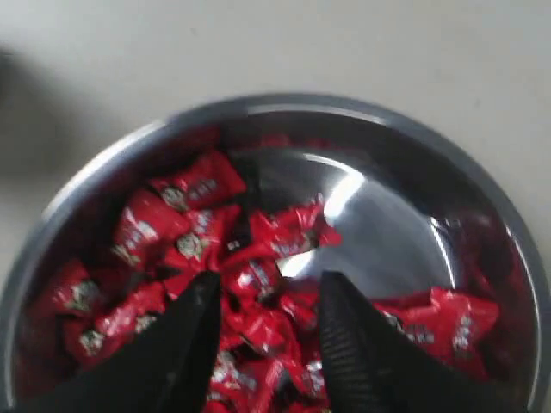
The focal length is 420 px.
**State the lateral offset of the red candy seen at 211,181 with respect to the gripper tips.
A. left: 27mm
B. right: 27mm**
A

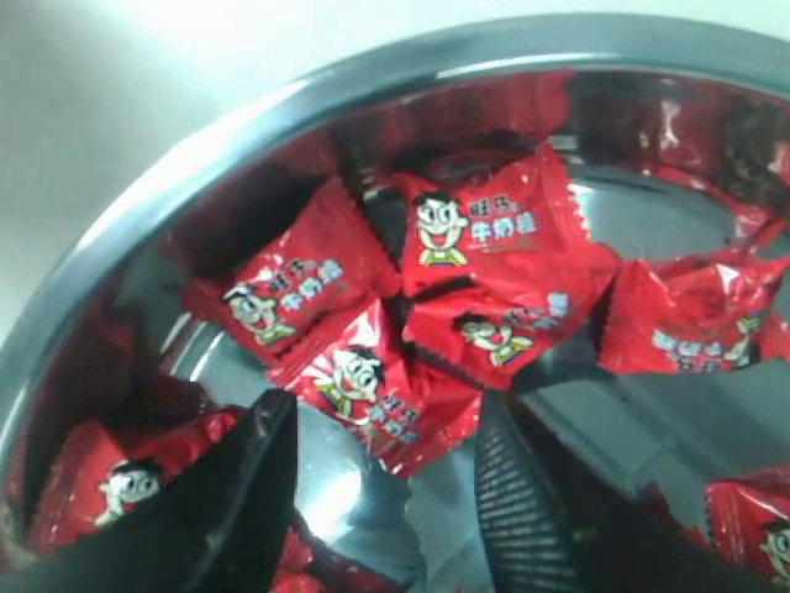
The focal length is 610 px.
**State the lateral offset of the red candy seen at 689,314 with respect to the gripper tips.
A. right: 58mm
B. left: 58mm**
A

